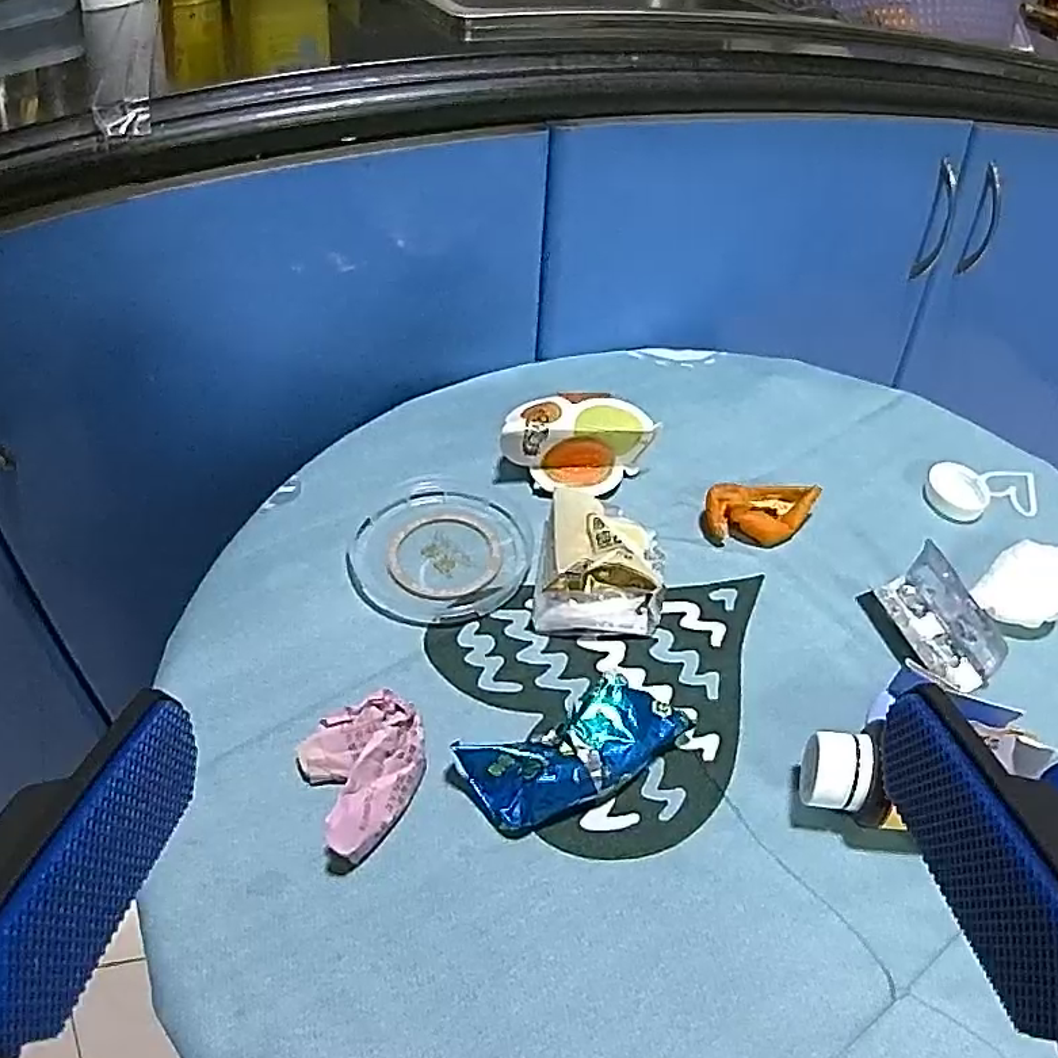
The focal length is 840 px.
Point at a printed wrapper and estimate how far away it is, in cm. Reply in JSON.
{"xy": [577, 430], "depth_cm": 42.3}
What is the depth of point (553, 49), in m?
0.433
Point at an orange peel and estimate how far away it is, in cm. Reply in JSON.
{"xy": [760, 511], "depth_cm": 41.4}
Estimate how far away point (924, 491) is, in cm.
44.8
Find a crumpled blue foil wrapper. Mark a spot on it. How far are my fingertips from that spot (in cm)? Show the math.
Where the fingertips would meet: at (535, 694), depth ≈ 13.1 cm
Crumpled blue foil wrapper: at (568, 755), depth ≈ 29.9 cm
Ahead = object depth - fingertip depth = 29.9 - 13.1 = 16.8 cm
Right of the fingertips ≈ 1.2 cm
Down from the fingertips ≈ 6.9 cm
Straight-line distance = √(ahead² + right² + down²) = √(16.8² + 1.2² + 6.9²) = 18.2 cm
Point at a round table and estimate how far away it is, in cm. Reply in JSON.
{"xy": [812, 1026], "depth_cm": 23.8}
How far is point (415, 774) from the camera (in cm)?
30.5
